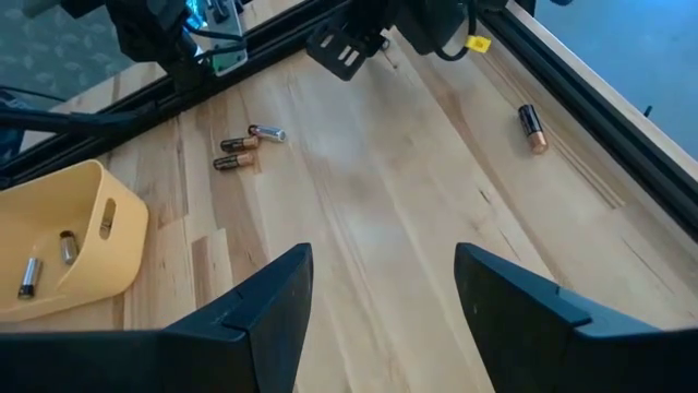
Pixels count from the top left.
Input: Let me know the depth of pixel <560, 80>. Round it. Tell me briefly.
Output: Somewhere near 13 inches.
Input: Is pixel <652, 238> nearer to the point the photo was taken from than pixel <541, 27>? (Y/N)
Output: Y.
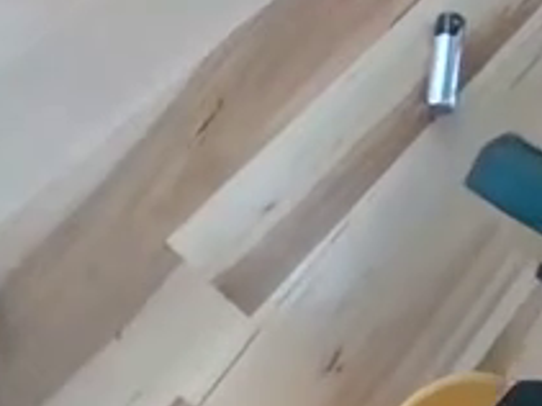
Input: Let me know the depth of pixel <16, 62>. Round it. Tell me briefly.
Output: Somewhere near 14 inches.
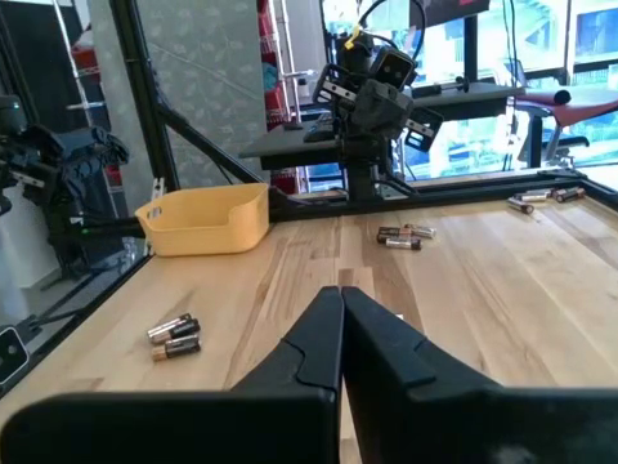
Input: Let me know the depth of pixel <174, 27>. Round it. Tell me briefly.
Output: Somewhere near 85 inches.
